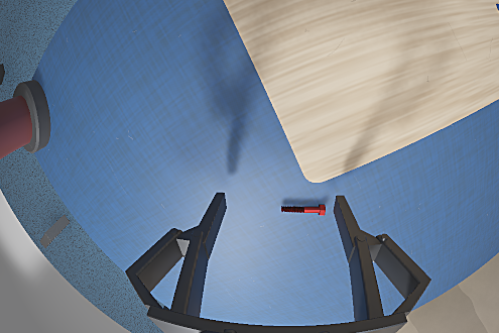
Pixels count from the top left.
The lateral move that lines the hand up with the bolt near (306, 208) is 0.021 m to the right.
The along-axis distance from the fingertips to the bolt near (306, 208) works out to 0.014 m.
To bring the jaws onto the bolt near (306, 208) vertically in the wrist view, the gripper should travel 0.017 m down.
